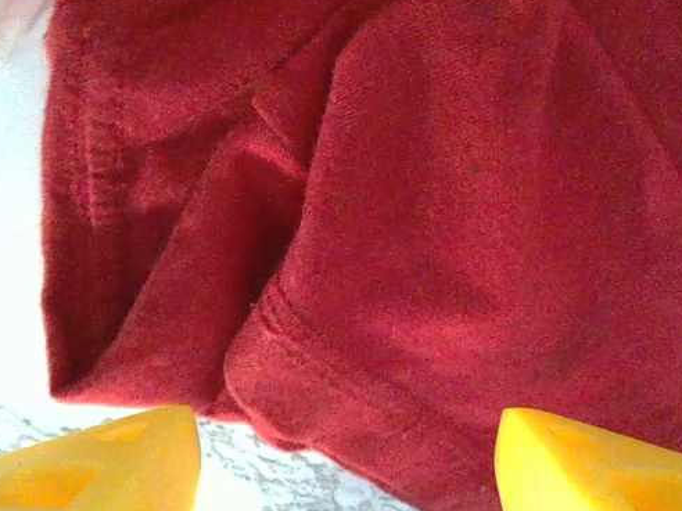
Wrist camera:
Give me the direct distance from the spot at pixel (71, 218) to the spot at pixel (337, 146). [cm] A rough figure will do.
6cm
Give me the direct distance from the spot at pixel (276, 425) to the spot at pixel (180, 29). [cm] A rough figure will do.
9cm
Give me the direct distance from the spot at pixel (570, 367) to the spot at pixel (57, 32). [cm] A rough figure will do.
14cm
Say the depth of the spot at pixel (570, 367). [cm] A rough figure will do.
15cm
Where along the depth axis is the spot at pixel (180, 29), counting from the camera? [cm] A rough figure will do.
10cm
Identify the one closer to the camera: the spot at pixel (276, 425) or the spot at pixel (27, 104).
The spot at pixel (27, 104)
